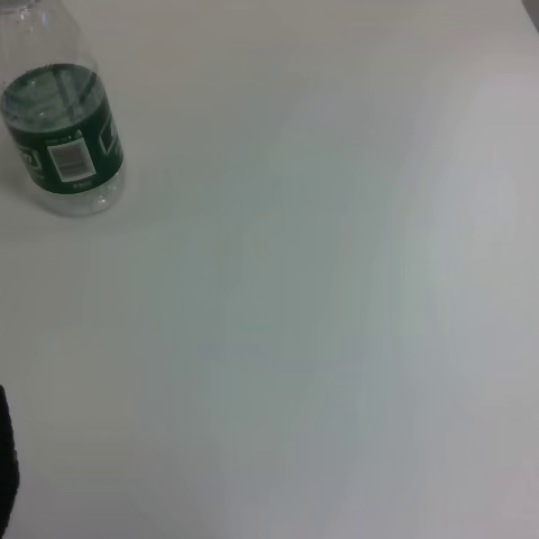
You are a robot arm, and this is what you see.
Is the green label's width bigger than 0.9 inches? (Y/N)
Y
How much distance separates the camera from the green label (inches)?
15.4 inches
